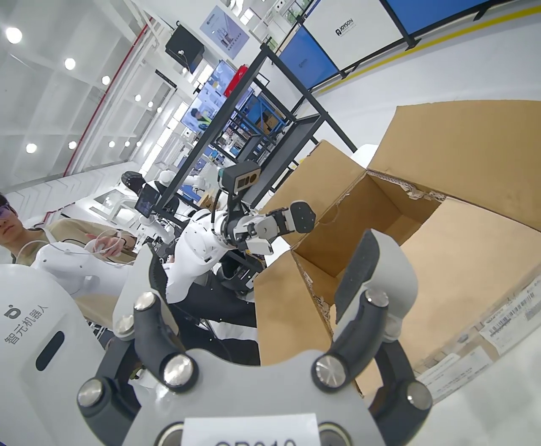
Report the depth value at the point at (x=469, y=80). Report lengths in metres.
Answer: approx. 1.226 metres
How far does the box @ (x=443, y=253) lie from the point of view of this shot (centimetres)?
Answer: approx. 22.2 centimetres
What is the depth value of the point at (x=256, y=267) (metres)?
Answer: approx. 1.176 metres
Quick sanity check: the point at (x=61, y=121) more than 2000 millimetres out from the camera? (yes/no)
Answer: yes
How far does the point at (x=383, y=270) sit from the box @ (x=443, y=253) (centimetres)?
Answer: approx. 21.4 centimetres
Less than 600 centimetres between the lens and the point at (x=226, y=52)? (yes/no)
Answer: yes
